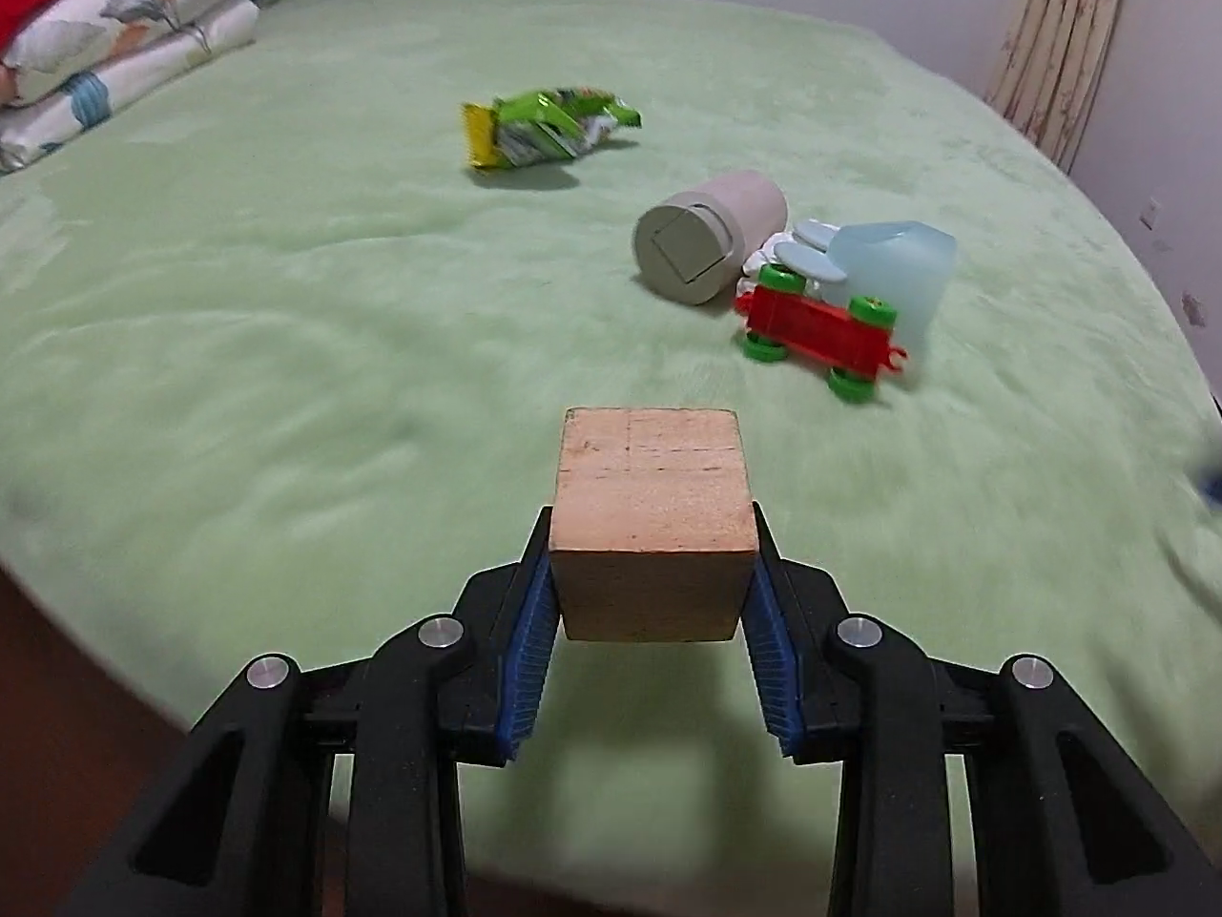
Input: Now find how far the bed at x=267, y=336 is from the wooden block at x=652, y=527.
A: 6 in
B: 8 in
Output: B
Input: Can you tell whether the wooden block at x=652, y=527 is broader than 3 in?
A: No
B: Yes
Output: A
